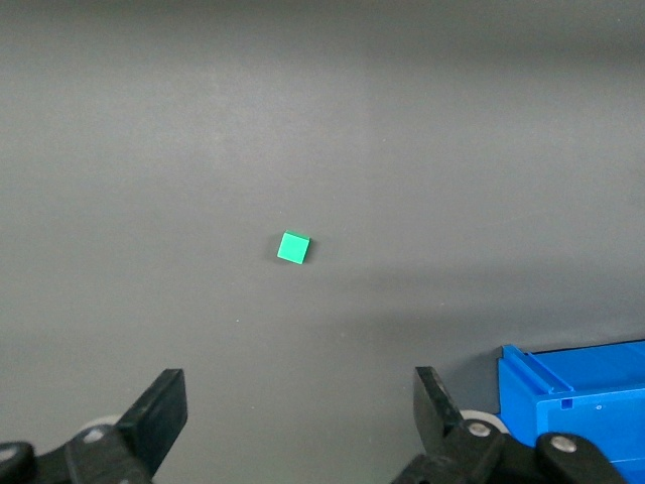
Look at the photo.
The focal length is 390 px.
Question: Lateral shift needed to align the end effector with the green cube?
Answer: Just about 34 mm left.

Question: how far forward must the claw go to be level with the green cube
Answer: Something like 398 mm.

